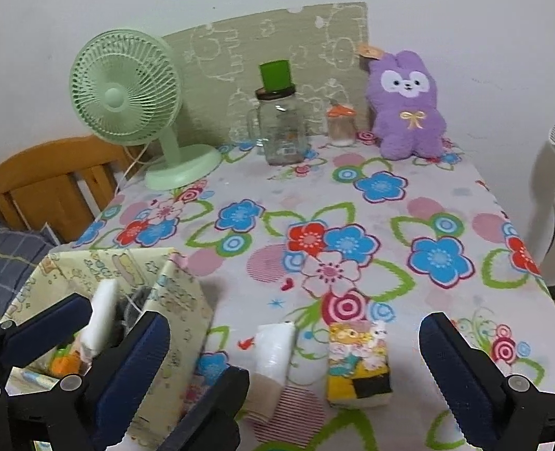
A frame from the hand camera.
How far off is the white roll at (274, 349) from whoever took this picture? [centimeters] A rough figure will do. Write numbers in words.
twenty-six centimetres
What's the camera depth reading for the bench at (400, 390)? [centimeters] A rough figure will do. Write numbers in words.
twenty-three centimetres
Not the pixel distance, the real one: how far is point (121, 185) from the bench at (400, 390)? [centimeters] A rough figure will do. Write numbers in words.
eighty-five centimetres
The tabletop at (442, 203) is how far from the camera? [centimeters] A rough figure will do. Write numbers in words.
forty-one centimetres
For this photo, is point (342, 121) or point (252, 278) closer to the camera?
point (252, 278)
